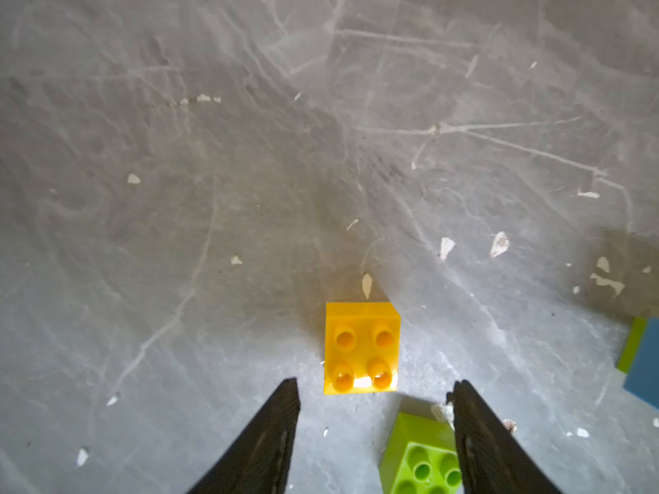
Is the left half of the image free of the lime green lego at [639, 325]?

yes

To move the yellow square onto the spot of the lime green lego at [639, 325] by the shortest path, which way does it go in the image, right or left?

right

